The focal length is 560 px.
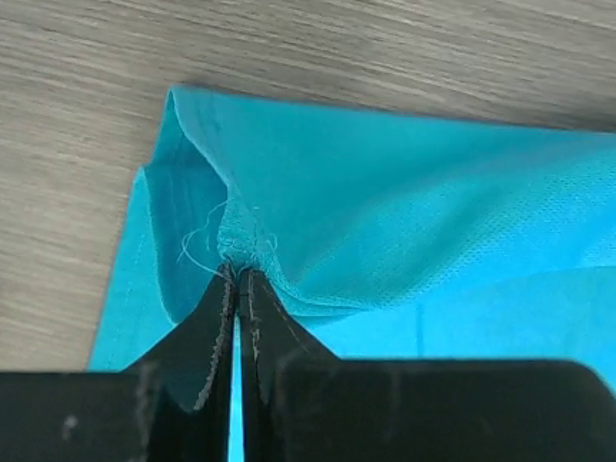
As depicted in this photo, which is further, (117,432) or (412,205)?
(412,205)

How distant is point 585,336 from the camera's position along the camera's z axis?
10.40 inches

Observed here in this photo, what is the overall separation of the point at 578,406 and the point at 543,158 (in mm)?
201

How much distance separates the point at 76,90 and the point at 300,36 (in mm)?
102

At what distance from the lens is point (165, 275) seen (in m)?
0.239

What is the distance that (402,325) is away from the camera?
10.30 inches

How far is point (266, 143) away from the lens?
22.5 centimetres

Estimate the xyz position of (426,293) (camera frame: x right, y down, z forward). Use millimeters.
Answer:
(42, 22, 207)

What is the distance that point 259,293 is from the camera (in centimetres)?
13.0

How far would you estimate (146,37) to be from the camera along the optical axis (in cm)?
23.3

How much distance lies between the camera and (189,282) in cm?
23.7

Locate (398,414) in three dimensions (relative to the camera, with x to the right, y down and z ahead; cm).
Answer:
(0.5, 1.0, 3.3)

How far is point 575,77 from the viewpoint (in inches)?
9.44

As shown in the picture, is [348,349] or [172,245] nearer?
[172,245]

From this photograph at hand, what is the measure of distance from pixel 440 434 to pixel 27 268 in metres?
0.267

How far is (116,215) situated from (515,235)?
168 mm

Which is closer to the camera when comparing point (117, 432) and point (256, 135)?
point (117, 432)

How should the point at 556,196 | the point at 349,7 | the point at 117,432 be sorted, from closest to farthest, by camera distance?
the point at 117,432, the point at 556,196, the point at 349,7

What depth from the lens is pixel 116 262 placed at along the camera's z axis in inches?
10.12

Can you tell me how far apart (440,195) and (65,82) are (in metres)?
0.167

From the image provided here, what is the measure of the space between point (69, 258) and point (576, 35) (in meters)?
0.242

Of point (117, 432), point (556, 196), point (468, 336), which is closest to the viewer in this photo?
point (117, 432)

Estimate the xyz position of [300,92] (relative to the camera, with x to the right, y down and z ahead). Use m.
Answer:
(-0.003, -0.060, 0.240)
